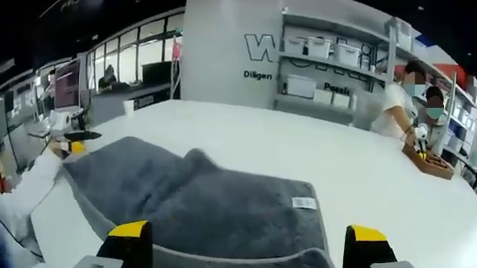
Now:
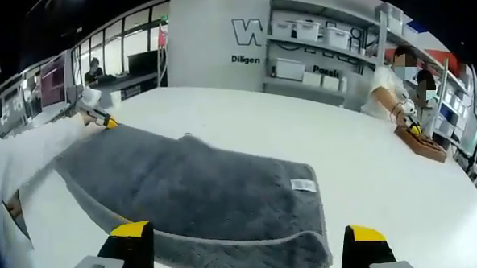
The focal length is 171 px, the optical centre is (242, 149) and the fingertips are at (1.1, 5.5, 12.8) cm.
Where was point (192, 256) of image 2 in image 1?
out of view
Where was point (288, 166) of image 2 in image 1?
[289, 184]
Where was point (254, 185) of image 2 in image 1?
[256, 203]
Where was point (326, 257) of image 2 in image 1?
out of view
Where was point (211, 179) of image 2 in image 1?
[215, 196]
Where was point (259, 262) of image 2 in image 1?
out of view
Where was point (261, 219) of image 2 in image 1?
[265, 236]
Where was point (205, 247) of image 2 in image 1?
[213, 265]
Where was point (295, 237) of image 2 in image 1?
[300, 255]
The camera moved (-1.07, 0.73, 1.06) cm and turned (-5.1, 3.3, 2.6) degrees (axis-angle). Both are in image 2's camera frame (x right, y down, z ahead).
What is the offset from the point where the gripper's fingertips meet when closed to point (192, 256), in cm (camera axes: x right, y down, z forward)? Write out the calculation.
Same point in image 1: out of view, so can't triangulate
Depth by eye: about 18.4 cm
Right of the camera: about -6.6 cm
Down from the camera: about 14.0 cm
From the fingertips = (right, down, depth) - fingertips = (-6.6, 14.0, 18.4) - (1.1, 5.5, 12.8) = (-7.7, 8.5, 5.6) cm
If I closed now, would that point be between the fingertips? no
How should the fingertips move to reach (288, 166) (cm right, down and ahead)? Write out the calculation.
Same point in image 1: (289, 184)
Lens distortion: small
Without the rotation = (289, 184) rotated by (5.1, -3.3, -2.6) degrees = (279, 166)
Shift in x = 279 - 288 = -9 px, too small to triangulate
Depth by eye: about 37.0 cm
Right of the camera: about 10.3 cm
Down from the camera: about 3.7 cm
From the fingertips = (right, down, depth) - fingertips = (10.3, 3.7, 37.0) - (1.1, 5.5, 12.8) = (9.2, -1.8, 24.2) cm
If I closed now, would that point be between the fingertips? no
